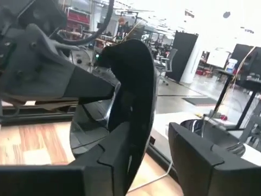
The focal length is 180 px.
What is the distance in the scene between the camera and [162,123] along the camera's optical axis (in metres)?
0.295

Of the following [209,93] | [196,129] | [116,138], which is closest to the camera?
[116,138]

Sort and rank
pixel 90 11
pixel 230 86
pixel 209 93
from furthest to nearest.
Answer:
pixel 209 93 → pixel 90 11 → pixel 230 86

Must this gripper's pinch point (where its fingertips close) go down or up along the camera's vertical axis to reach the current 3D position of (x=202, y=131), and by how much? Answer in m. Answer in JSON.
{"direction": "down", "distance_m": 0.031}

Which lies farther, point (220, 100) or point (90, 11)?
point (90, 11)

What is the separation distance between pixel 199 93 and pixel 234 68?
2.164m

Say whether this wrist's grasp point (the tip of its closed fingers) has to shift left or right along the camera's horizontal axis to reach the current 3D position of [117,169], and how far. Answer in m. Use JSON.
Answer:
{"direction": "left", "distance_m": 0.017}

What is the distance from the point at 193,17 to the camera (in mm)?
4954

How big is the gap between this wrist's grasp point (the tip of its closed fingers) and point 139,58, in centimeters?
4.8

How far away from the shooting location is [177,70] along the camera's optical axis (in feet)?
17.636

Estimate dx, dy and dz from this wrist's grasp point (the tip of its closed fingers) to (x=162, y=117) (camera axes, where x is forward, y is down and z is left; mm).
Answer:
(205, 16, -46)

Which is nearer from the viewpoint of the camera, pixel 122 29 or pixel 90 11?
pixel 90 11

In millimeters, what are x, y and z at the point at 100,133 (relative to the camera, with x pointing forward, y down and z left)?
(149, 30, 25)

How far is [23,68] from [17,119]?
1.171 ft

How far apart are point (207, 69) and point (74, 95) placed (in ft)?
18.238

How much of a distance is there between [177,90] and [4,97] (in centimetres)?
484.3

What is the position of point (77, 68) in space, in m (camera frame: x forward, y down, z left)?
(0.151, -0.025, 0.045)

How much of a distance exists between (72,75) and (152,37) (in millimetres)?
5562

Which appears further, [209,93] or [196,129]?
[209,93]

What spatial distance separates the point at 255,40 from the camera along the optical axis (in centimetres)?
397.9

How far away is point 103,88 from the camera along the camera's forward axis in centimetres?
15.2

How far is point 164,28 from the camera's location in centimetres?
527.5

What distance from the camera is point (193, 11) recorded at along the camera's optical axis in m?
4.908

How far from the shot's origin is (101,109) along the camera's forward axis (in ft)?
0.516

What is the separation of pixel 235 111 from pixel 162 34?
10.058 feet

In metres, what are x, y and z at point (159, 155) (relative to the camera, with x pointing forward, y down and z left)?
(0.438, 0.143, -0.072)

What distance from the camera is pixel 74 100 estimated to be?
15.5 cm
